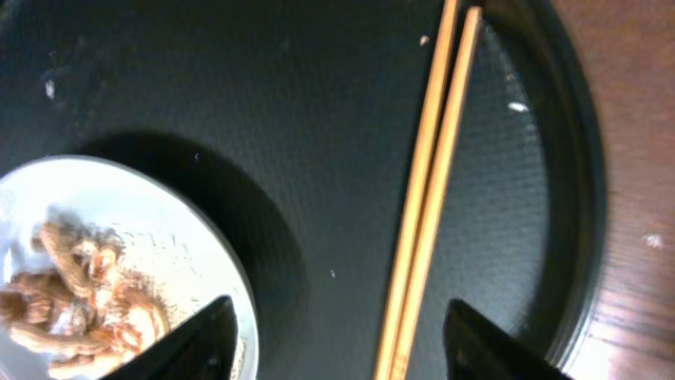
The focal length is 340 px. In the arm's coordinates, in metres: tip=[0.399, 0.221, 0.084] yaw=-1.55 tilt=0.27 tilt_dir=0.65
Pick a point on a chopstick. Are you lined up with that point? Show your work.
Chopstick: at (446, 144)
Where the gripper would land: (362, 222)
Gap right in the image ≈ 0.039 m
Gap up in the image ≈ 0.041 m
Image right, in the arm's axes = (cos(yaw), sin(yaw)) = (cos(-1.55), sin(-1.55)) = (0.021, -1.000)
Image up, in the arm's axes = (-sin(yaw), cos(yaw)) = (1.000, 0.021)
Move = gap right · image right + gap up · image up = 0.039 · (0.021, -1.000) + 0.041 · (1.000, 0.021) = (0.042, -0.038) m
Target = tip + move = (0.399, 0.221) + (0.042, -0.038) = (0.441, 0.183) m
Length of the move = √(0.042² + (-0.038)²) = 0.057 m
Lined up (within 0.02 m)? 0.057 ≥ 0.02, so no
